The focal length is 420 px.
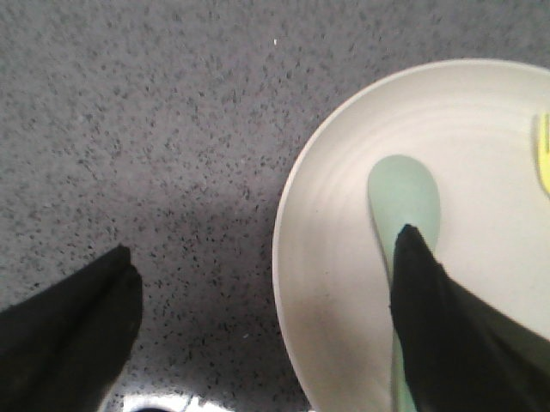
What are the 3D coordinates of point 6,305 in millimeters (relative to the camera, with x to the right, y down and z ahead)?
(-135, 60, 213)

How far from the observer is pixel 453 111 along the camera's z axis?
0.804ft

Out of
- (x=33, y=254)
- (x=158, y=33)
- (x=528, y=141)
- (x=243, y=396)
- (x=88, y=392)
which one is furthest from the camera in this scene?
(x=158, y=33)

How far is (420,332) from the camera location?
95mm

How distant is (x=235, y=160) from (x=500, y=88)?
15.6 centimetres

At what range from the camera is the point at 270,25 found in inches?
10.86

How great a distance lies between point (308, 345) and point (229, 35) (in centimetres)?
19.3

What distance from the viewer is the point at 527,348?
2.69 inches

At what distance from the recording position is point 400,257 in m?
0.110

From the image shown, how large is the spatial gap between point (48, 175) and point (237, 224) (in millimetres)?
110

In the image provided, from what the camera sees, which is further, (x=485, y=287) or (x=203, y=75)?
(x=203, y=75)

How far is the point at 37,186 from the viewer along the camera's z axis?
0.235 meters

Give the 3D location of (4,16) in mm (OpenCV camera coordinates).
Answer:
(-177, -111, 276)

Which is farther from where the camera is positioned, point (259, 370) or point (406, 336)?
point (259, 370)

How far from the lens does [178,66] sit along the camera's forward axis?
26.3 cm

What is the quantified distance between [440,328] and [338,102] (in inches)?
7.42

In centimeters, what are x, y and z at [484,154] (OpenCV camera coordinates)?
(11.9, -1.9, 24.2)

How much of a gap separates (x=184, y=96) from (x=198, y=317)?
0.423 feet

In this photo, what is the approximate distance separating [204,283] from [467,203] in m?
0.149

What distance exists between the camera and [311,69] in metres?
0.264

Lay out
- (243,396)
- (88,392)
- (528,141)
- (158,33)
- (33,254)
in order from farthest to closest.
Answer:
(158,33) → (528,141) → (33,254) → (243,396) → (88,392)

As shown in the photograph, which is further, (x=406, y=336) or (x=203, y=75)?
(x=203, y=75)

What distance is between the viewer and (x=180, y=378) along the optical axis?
20.2 centimetres
